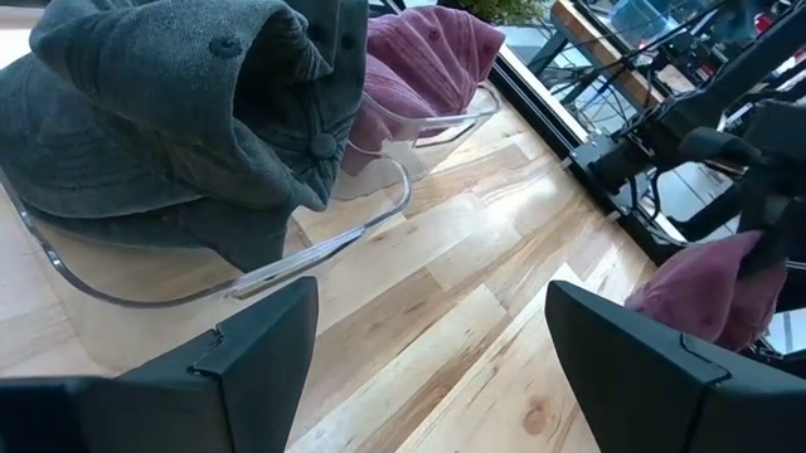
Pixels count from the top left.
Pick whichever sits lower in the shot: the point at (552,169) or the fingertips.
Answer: the fingertips
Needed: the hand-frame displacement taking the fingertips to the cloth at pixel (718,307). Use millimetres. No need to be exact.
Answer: right 247 / down 119 / forward 196
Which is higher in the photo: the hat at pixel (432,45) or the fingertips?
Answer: the hat at pixel (432,45)
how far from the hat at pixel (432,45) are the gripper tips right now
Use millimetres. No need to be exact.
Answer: 286
